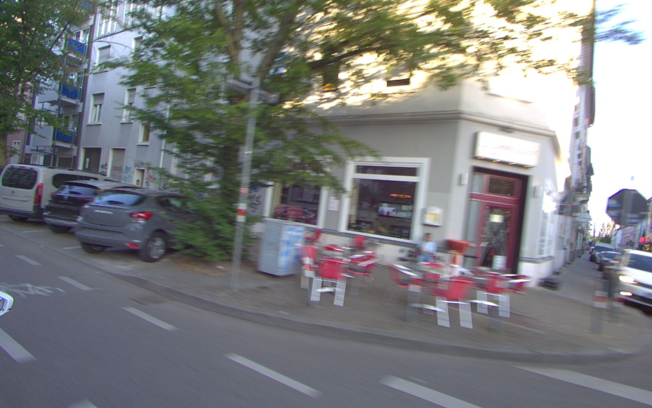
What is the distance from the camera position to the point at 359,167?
11.8m

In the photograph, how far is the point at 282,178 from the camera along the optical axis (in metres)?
6.92

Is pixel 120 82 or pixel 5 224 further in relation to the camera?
pixel 5 224

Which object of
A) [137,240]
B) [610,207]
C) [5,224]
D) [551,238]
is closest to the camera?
[137,240]

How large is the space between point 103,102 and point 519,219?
23624mm

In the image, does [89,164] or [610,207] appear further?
[89,164]

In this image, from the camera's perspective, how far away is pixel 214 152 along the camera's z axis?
677 cm

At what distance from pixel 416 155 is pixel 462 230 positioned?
2.51 meters

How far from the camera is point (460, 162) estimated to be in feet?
31.5

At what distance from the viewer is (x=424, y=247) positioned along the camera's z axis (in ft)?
30.9

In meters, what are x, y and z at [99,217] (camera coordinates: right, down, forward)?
(-4.65, 0.09, 6.83)

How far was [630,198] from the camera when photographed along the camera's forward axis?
8354 millimetres

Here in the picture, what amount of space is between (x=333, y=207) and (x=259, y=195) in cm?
351

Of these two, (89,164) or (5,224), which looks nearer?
(5,224)

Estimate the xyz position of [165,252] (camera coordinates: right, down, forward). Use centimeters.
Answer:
(-408, 95, 843)

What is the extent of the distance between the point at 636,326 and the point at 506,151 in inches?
196

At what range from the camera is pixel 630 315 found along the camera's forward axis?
8.37 meters

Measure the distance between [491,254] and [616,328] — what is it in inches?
310

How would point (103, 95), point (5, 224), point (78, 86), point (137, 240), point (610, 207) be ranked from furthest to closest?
point (103, 95) > point (78, 86) > point (5, 224) > point (610, 207) > point (137, 240)

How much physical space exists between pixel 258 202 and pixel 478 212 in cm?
810

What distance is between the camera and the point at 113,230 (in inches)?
267

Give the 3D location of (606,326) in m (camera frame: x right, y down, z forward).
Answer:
(5.77, 2.25, 6.94)

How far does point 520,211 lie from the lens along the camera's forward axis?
10.2 m
